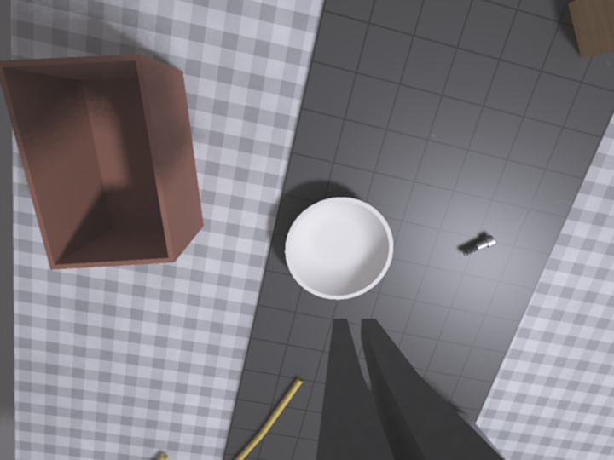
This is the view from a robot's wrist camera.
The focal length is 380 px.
> Hey, which is nearer the camera, point column 175, row 166 or the bowl located at column 338, row 248?
Point column 175, row 166, I think.
> I'm trying to figure out if the bin located at column 106, row 158 or point column 50, row 398 is closer to the camera. Which?
That would be the bin located at column 106, row 158.
> How far into the scene is point column 50, row 417, counting from the camera?
Approximately 35.2cm.
> Find the distance between point column 157, row 246 and the camera.
About 24.9cm.
> Report the depth value at point column 65, row 416.
Point column 65, row 416 sits about 35.2cm away.
> What's the length of the vector from the bowl located at column 338, row 248 to the bin located at column 106, row 158?
About 19.1cm, straight-line.
> How far from the camera would you say the bolt located at column 479, row 245 is?
30.8cm or so.
